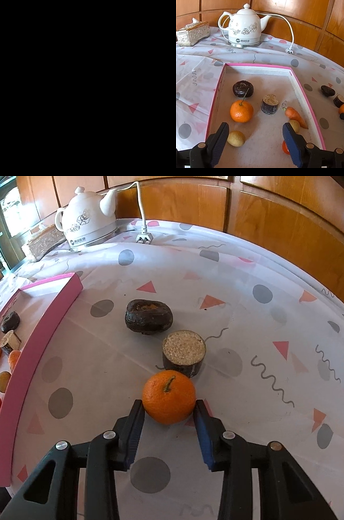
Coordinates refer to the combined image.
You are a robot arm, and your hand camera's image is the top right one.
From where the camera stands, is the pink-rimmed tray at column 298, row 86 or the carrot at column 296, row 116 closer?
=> carrot
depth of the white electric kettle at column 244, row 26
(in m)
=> 0.36
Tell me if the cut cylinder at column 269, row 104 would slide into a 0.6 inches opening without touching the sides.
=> No
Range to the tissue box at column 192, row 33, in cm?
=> 39
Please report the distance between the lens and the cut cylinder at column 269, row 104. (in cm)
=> 19
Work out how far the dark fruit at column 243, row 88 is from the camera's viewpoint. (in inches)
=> 9
